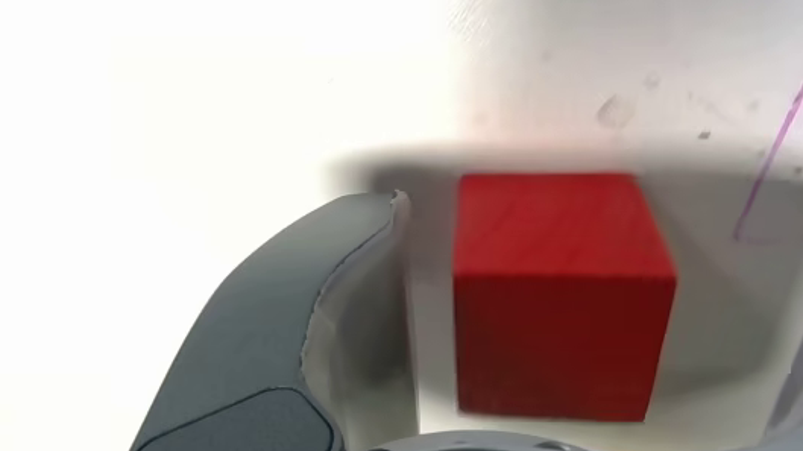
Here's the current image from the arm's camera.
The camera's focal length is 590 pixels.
Planning a pinch grasp on the red cube: how wide is it? (in cm) -> 3.9
